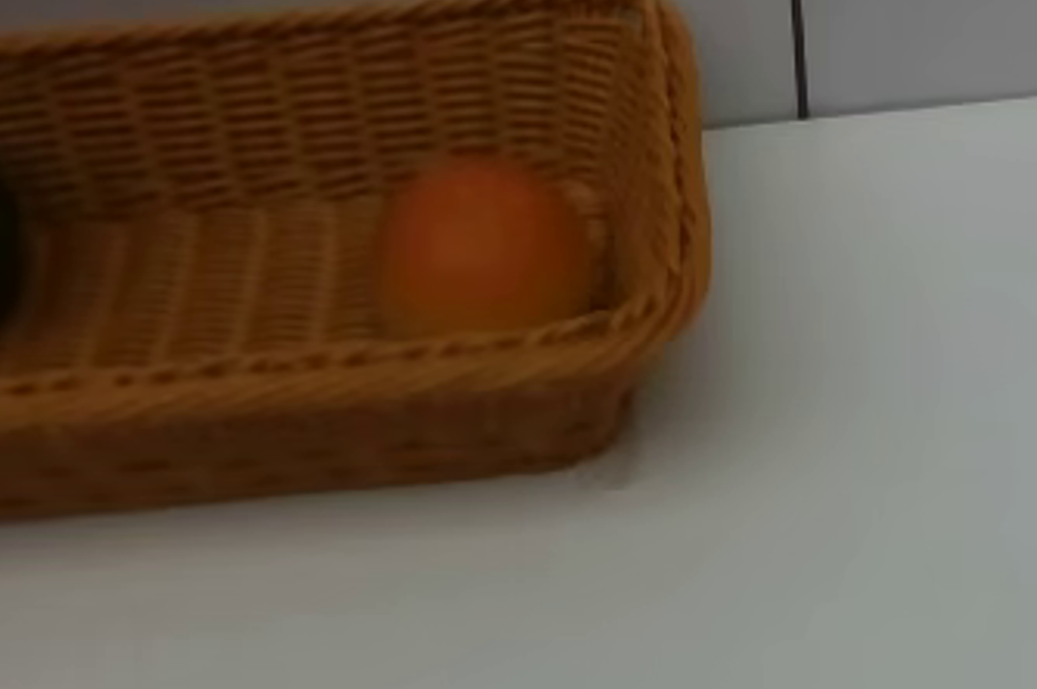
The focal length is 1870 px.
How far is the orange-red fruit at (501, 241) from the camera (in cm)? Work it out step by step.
Actual span ≈ 6.1 cm
Endpoints: (379, 251), (583, 235)
Apparent span = sqrt((583 - 379)^2 + (251 - 235)^2) = 205 px
Distance from the camera = focal length * actual span / apparent span = 1870 * 6.1 / 205 = 55.6 cm
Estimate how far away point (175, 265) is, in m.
0.621
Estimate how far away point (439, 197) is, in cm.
55.2
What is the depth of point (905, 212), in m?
0.637
